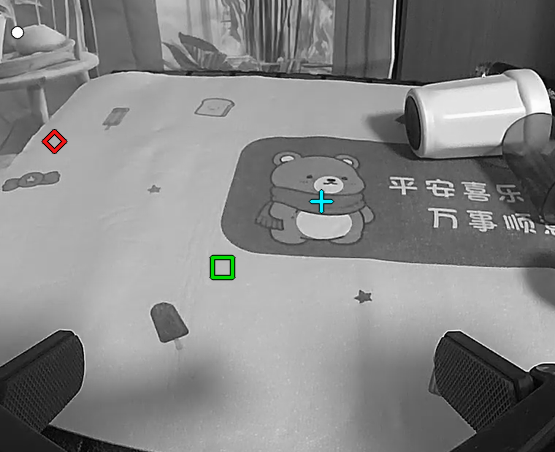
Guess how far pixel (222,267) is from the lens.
40.5 centimetres
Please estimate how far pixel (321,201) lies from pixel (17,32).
61.0 centimetres
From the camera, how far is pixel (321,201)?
46.8 centimetres
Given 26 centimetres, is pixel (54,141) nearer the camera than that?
no
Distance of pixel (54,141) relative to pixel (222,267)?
27.7 centimetres
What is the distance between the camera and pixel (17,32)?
76.3 centimetres
